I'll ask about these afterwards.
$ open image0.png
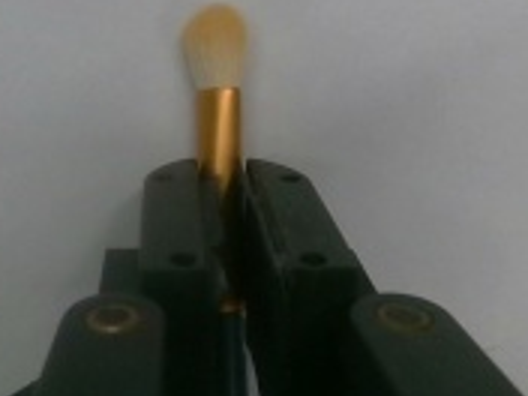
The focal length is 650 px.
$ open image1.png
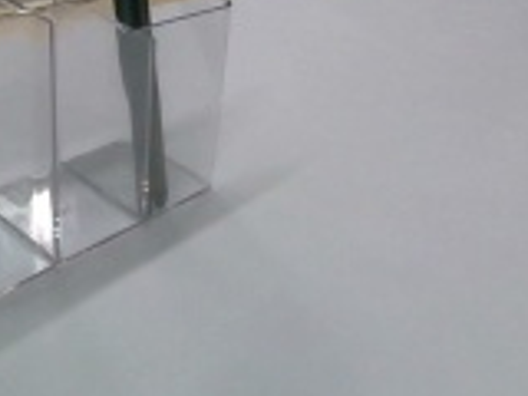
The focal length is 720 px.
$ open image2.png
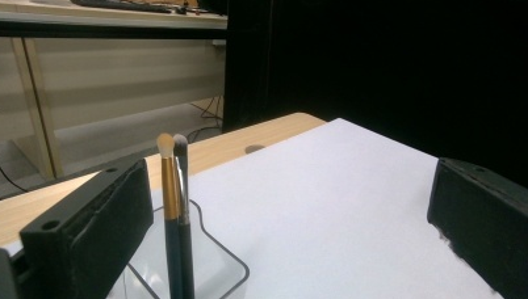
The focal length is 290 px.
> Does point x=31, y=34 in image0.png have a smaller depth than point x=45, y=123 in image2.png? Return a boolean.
True
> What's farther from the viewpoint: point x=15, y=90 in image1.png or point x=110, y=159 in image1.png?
point x=110, y=159 in image1.png
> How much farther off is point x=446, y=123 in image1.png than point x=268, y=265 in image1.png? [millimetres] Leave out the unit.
118
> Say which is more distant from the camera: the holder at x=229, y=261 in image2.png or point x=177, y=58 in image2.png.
point x=177, y=58 in image2.png
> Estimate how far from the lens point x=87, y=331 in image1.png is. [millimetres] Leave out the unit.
241
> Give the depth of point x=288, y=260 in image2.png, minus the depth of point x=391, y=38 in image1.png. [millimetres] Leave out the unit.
-225
